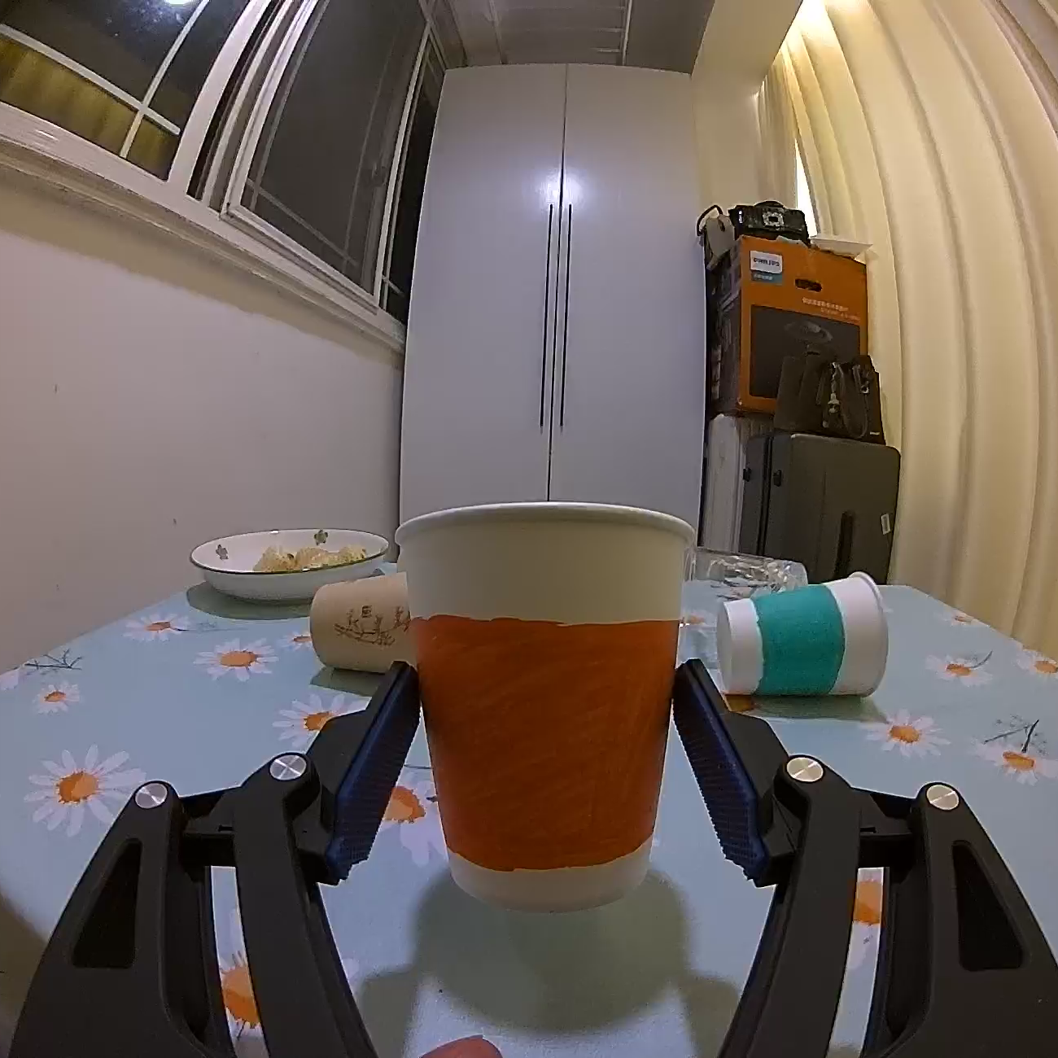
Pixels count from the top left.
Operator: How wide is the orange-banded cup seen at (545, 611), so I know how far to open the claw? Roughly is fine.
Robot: It's about 5 cm across.
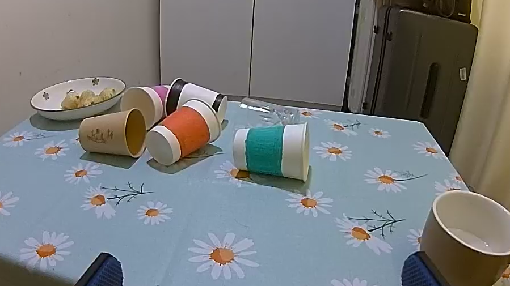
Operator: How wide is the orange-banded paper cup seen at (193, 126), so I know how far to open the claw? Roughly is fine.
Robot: It's about 6 cm across.
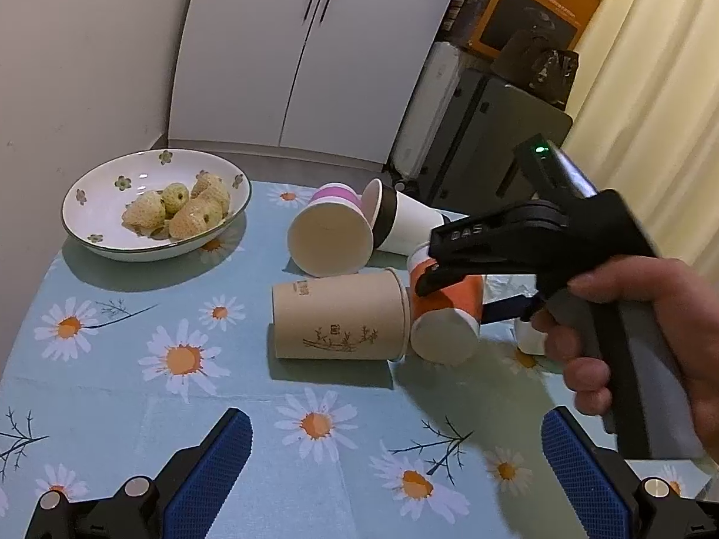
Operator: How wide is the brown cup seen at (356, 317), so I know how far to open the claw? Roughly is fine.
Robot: It's about 6 cm across.
